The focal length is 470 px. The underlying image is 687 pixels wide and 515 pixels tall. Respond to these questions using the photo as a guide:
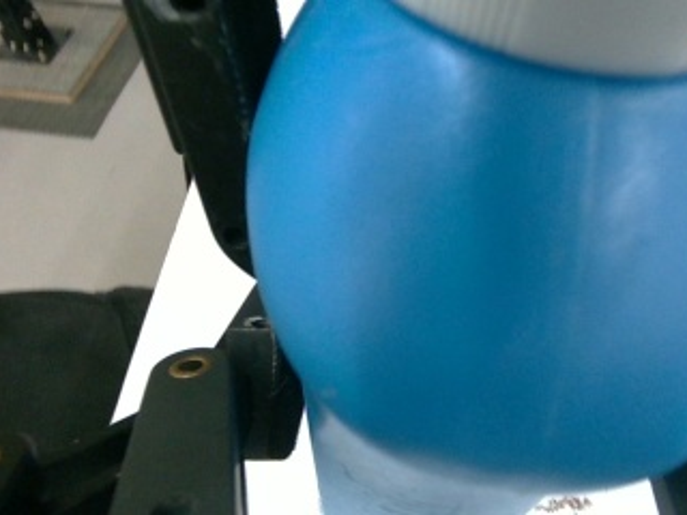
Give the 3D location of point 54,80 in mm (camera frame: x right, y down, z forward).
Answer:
(-850, -525, 1446)

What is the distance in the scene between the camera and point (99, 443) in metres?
0.08

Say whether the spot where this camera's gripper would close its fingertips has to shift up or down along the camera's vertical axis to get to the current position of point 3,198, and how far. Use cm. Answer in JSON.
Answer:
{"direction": "up", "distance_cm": 15.5}

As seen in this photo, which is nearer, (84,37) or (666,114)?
(666,114)

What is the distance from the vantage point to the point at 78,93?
1434 mm

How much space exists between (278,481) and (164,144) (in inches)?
49.18

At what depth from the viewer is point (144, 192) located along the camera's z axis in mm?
1227

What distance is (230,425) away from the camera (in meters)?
0.07

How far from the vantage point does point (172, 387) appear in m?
0.08

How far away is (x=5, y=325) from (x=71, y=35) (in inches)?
60.56

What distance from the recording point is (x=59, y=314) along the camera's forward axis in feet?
1.27

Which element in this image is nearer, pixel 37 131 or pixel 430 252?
pixel 430 252

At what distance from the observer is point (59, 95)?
1408mm

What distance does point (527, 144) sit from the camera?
0.04 metres

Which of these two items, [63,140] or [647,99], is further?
[63,140]

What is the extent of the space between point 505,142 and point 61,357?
15.93 inches

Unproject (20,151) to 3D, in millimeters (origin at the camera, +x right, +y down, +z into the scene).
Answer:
(-864, -286, 1322)

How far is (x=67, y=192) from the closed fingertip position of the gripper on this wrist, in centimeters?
134.9

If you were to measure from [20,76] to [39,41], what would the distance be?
121 mm

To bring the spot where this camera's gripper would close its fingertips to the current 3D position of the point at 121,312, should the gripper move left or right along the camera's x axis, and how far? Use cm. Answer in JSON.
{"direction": "left", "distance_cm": 19.8}

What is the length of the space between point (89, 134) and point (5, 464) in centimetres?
147.6

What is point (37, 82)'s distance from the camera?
4.725ft

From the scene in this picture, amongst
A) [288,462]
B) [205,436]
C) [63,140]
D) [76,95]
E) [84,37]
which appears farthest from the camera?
[84,37]

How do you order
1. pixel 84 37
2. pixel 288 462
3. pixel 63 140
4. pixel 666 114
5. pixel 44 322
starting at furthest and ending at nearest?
pixel 84 37 → pixel 63 140 → pixel 44 322 → pixel 288 462 → pixel 666 114

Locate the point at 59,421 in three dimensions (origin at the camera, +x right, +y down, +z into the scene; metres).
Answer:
(-0.202, 0.118, 0.349)

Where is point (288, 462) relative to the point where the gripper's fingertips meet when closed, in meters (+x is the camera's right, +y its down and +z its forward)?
(-0.046, 0.098, 0.130)

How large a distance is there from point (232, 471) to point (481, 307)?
4.0 centimetres
